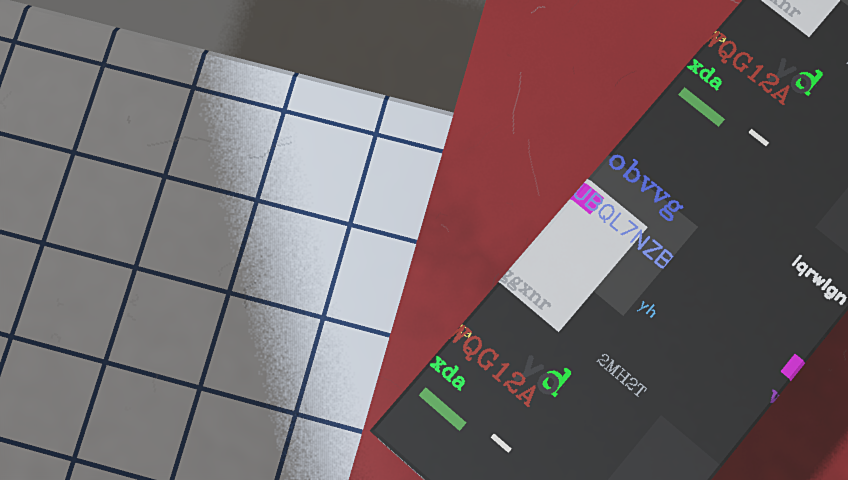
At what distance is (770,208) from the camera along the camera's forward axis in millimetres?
277

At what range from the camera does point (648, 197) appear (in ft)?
0.912

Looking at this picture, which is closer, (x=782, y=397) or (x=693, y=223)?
(x=693, y=223)

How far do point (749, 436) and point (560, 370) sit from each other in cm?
11.9

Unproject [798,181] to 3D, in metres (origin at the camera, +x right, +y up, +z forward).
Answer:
(0.086, 0.013, 0.279)

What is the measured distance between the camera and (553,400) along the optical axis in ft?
0.882

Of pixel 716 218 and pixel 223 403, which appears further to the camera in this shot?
pixel 223 403

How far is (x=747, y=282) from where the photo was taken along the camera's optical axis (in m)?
0.274

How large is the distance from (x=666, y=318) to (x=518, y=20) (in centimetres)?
15.0

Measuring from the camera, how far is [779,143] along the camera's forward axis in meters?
0.280

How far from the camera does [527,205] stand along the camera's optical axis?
1.243 ft

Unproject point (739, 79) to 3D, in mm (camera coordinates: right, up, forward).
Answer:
(74, 38, 284)

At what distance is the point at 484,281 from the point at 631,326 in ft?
0.348

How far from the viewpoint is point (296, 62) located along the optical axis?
4.281 ft

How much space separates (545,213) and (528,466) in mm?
127

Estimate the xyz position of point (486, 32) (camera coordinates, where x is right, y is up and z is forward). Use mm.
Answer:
(20, 67, 391)

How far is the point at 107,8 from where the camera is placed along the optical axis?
4.329 feet

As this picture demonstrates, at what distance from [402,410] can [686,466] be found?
0.064 metres

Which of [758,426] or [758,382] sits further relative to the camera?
[758,426]

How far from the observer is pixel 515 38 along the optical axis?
0.390 metres
